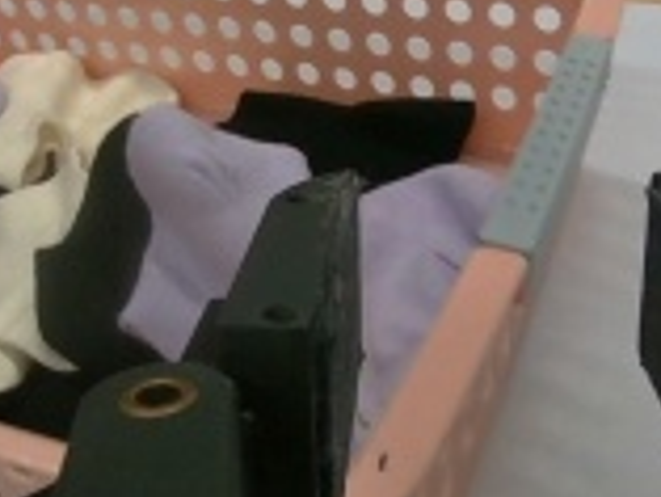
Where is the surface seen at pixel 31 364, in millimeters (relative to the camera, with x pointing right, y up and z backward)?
(-82, -32, -266)

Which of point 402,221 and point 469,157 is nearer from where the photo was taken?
point 402,221

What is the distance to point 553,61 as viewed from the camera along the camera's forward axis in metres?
0.290

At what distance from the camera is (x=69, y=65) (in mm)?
369

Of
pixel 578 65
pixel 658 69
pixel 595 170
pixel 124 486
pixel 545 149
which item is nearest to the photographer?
pixel 124 486

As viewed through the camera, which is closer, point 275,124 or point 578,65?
point 578,65

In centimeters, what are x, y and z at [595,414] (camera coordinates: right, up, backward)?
(7.0, -4.3, -23.5)

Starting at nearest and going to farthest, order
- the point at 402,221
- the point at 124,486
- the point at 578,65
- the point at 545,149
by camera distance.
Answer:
1. the point at 124,486
2. the point at 545,149
3. the point at 578,65
4. the point at 402,221

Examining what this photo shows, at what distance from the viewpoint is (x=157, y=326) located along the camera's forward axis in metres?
0.223

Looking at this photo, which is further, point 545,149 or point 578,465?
point 578,465

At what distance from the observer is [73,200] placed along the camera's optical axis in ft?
0.974

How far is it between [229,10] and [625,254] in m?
0.165

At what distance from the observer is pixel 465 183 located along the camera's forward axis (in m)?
0.280

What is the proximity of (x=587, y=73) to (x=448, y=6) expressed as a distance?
9.9 cm

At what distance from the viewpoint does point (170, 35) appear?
353mm

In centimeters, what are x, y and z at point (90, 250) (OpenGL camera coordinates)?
(-6.4, 0.0, -25.9)

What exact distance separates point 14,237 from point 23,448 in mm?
157

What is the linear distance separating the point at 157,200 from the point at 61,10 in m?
0.183

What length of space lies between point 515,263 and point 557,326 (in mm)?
103

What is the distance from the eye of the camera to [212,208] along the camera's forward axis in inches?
8.37

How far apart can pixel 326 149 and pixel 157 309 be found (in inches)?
4.27

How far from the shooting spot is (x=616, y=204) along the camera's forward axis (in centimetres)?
29.5

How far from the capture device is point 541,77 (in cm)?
29.5
